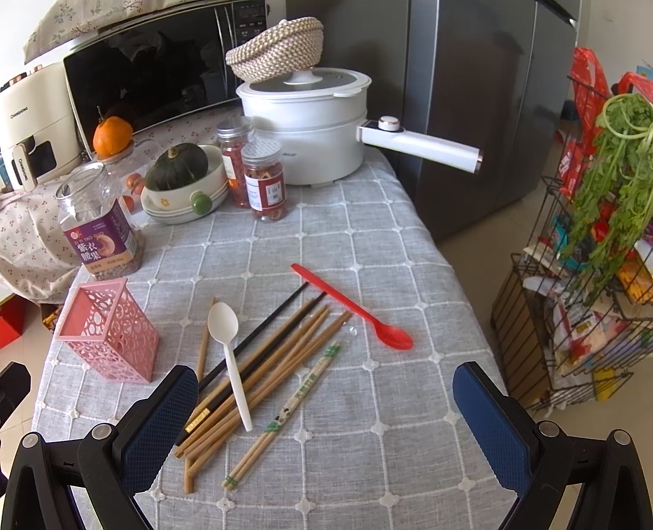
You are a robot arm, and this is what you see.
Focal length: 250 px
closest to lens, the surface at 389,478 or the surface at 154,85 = The surface at 389,478.
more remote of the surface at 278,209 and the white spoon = The surface at 278,209.
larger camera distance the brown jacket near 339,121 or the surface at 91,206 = Not visible.
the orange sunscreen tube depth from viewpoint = No orange sunscreen tube visible.
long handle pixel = 427,147
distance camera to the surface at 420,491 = 20cm.
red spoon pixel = 353,308
